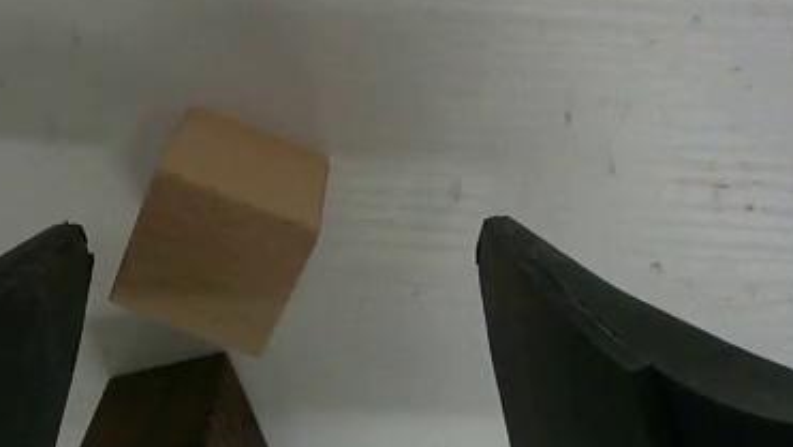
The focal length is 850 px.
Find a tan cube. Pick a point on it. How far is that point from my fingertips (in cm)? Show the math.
Where the fingertips would meet: pixel (282, 237), depth ≈ 14.9 cm
Tan cube: pixel (229, 223), depth ≈ 13.8 cm
Ahead = object depth - fingertip depth = 13.8 - 14.9 = -1.1 cm
Right of the fingertips ≈ -0.8 cm
Down from the fingertips ≈ -0.4 cm
Straight-line distance = √(ahead² + right² + down²) = √((-1.1)² + (-0.8)² + (-0.4)²) = 1.4 cm
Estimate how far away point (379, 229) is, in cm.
17.4
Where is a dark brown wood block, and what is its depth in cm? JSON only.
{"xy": [172, 437], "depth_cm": 16.9}
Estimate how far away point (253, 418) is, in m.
0.195
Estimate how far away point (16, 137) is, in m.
0.172
